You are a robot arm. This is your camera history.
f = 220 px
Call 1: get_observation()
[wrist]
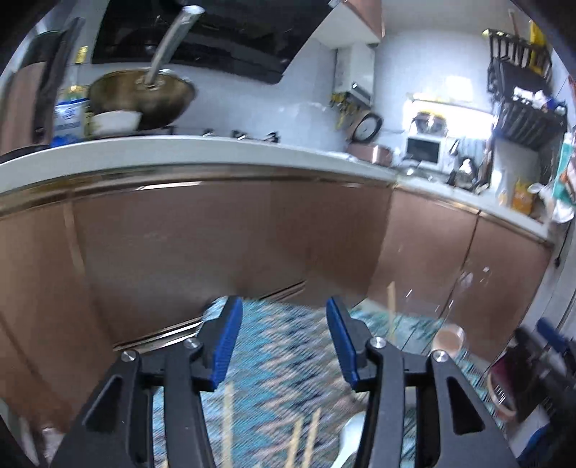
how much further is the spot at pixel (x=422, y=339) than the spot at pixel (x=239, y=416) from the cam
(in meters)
0.157
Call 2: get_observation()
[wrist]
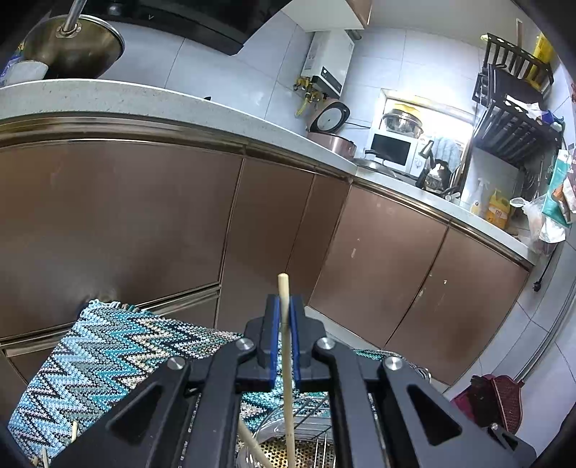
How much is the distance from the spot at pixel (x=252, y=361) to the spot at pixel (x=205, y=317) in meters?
0.511
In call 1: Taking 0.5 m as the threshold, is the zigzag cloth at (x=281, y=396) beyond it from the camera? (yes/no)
No
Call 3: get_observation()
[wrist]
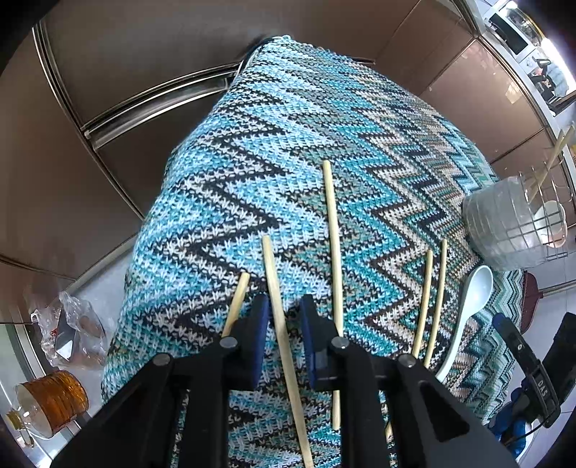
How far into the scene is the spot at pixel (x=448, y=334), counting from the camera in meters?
0.152
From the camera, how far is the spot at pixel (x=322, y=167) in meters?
0.157
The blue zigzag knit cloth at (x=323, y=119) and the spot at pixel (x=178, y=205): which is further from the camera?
blue zigzag knit cloth at (x=323, y=119)
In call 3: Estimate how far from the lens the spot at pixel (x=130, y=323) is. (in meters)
0.097
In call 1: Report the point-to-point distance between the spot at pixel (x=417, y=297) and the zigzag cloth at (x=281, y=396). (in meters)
0.966
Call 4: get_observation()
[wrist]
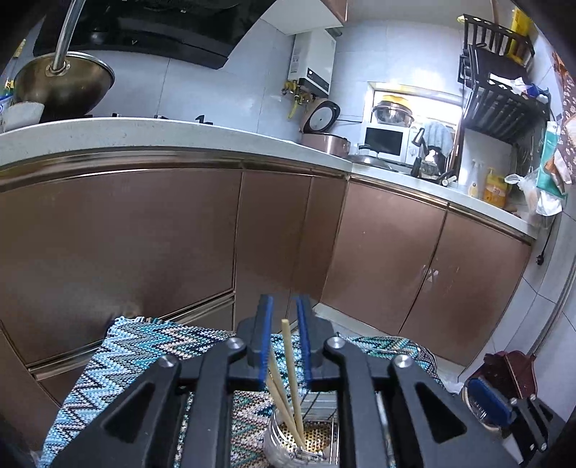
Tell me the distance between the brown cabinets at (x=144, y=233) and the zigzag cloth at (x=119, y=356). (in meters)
0.210
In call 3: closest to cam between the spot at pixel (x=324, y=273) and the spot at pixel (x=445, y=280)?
spot at pixel (x=324, y=273)
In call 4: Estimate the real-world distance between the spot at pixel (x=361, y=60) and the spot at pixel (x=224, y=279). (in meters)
1.736
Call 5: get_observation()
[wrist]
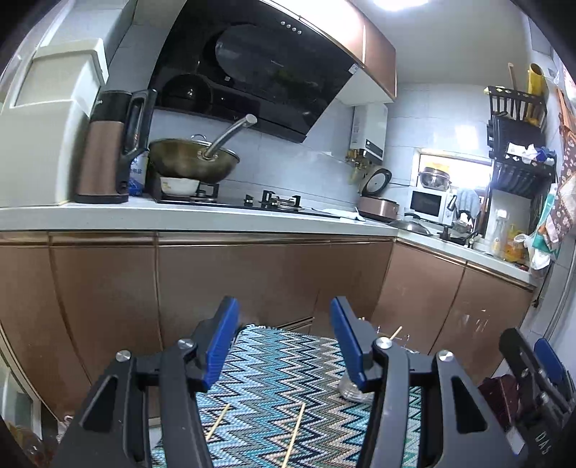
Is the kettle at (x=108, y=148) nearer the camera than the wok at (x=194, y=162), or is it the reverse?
kettle
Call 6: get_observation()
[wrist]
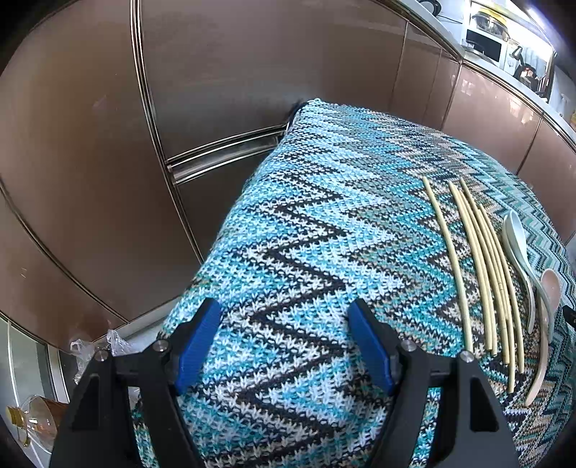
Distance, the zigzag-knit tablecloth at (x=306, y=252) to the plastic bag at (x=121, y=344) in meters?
0.529
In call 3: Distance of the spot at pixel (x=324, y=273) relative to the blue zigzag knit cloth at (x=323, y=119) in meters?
0.133
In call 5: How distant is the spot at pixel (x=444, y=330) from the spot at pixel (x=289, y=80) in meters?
1.453
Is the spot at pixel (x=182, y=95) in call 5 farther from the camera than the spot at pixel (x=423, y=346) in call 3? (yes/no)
Yes
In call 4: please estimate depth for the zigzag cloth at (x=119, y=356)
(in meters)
0.235
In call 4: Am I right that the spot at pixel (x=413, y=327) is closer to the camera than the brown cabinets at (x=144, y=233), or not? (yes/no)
No
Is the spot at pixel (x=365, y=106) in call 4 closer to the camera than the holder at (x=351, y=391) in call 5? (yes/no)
No
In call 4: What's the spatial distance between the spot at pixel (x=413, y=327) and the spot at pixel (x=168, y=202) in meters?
1.037
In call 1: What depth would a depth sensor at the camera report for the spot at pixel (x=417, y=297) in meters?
0.957
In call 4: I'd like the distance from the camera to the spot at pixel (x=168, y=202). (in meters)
0.340
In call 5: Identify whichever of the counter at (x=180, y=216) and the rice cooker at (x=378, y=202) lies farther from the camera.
rice cooker
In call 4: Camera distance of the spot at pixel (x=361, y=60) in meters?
1.158
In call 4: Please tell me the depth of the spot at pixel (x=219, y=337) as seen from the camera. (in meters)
0.335
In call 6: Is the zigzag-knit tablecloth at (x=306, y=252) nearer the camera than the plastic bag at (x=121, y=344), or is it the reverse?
zigzag-knit tablecloth
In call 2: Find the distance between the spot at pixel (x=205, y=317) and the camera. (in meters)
0.520
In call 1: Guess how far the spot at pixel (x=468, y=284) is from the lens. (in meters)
0.746
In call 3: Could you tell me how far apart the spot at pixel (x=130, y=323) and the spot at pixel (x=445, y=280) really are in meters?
0.248
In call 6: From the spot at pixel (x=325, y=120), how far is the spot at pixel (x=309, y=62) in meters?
0.128
